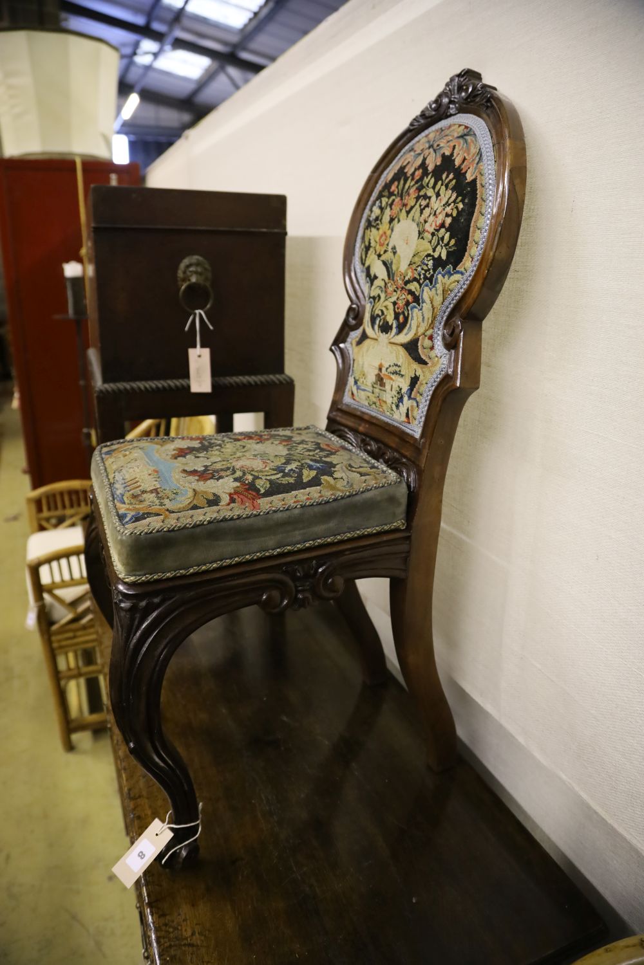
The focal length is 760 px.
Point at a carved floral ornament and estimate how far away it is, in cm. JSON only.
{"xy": [456, 98], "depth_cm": 95.9}
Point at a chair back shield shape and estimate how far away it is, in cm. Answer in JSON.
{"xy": [427, 262], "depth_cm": 96.6}
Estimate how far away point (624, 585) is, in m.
0.874
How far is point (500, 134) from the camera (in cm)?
87.9
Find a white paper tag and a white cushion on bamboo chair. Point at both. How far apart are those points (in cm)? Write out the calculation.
White paper tag: pixel (142, 853), depth ≈ 89.4 cm
White cushion on bamboo chair: pixel (59, 569), depth ≈ 168.4 cm
Gap across the image ≈ 44.4 cm
Depth gap = 168.4 - 89.4 = 79.0 cm
Distance = √(gap across the image² + depth gap²) = √(44.4² + 79.0²) = 90.6 cm
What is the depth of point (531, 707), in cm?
102.8
